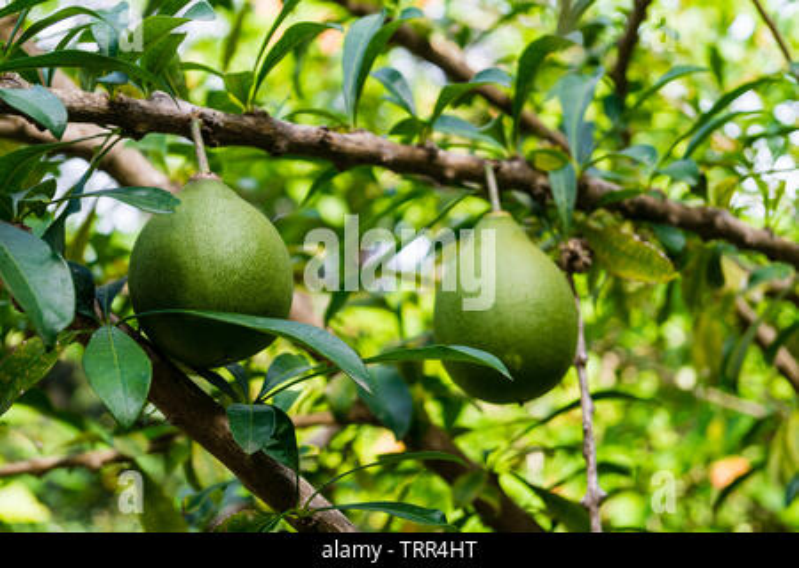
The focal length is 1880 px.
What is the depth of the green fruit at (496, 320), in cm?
142.8
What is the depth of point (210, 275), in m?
1.280
